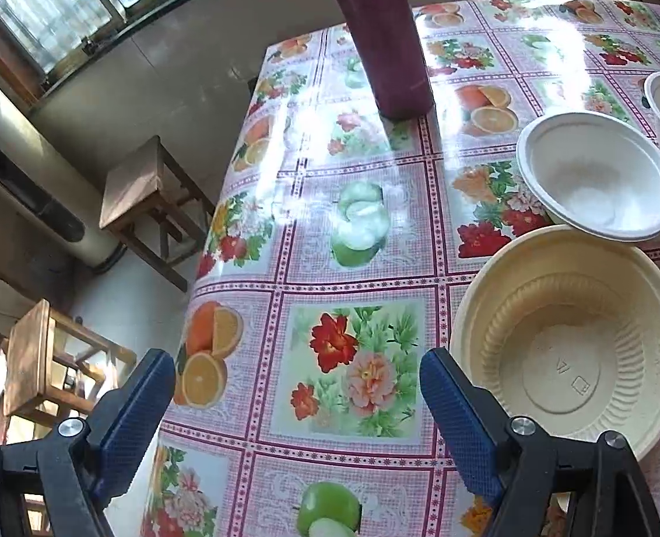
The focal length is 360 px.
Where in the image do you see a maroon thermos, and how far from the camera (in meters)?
(372, 6), 0.241 meters

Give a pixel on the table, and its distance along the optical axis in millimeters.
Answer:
[344, 234], 290 millimeters

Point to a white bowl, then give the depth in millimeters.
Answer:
(596,175), 231 millimeters

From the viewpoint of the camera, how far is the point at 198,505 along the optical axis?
19.5 cm

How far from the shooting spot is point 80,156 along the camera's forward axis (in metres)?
1.49

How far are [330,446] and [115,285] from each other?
1.72 m

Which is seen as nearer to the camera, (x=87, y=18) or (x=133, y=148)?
(x=87, y=18)

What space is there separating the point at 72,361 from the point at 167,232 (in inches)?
27.53

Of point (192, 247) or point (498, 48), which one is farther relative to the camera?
point (192, 247)

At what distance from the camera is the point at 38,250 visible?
148.2 cm

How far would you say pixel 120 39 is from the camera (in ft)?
3.32

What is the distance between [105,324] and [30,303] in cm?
45.6

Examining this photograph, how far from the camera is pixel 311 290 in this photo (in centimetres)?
27.1

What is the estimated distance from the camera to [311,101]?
40.0 cm

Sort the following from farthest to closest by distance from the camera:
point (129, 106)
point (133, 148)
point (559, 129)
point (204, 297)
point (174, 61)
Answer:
point (133, 148) > point (129, 106) > point (174, 61) > point (204, 297) > point (559, 129)

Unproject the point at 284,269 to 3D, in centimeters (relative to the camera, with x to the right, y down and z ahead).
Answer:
(-3.6, 0.1, 28.6)

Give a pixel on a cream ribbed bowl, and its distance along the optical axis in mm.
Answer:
(571, 338), 188 mm

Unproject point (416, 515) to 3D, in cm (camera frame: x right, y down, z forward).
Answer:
(5.4, 14.3, 17.0)

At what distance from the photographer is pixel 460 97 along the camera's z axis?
12.96 inches

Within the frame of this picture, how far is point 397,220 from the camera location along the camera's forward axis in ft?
0.91

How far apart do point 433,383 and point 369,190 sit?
8.78 inches
